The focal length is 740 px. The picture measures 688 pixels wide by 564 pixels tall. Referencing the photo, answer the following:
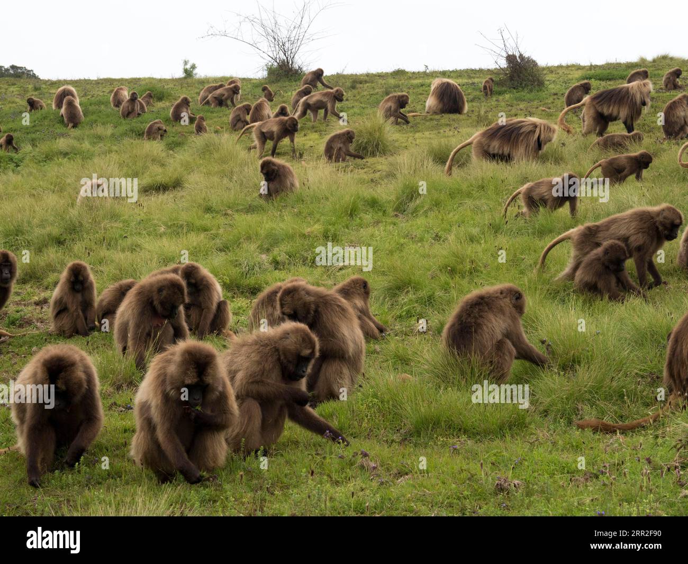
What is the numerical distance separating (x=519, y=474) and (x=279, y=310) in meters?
2.84

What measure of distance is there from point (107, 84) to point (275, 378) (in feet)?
91.5

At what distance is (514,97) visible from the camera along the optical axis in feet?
72.0

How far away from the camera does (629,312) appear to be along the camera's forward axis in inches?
322

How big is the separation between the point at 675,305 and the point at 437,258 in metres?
3.17

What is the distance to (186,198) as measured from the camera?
14180 millimetres

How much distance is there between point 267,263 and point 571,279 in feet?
14.4

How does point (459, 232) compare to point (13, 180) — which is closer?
point (459, 232)

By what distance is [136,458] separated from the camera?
228 inches

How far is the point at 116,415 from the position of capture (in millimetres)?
6980

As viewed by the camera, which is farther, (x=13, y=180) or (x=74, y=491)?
(x=13, y=180)

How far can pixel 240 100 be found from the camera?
83.1 feet

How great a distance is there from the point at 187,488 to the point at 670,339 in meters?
4.10

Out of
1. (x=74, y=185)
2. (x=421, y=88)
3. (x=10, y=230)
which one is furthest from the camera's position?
(x=421, y=88)

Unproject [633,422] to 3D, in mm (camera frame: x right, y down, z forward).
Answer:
(2360, 1142, 6004)

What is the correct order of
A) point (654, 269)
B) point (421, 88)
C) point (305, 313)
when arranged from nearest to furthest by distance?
1. point (305, 313)
2. point (654, 269)
3. point (421, 88)

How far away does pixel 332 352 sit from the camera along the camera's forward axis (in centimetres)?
712

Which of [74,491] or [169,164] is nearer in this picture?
[74,491]

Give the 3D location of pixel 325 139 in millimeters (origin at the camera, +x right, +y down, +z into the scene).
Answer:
(-485, -3692, 19047)

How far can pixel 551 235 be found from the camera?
1080 centimetres

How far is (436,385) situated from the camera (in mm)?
7184

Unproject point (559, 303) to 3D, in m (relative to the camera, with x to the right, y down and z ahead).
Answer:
(2.59, 0.26, 8.87)

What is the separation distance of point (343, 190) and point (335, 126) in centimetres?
749
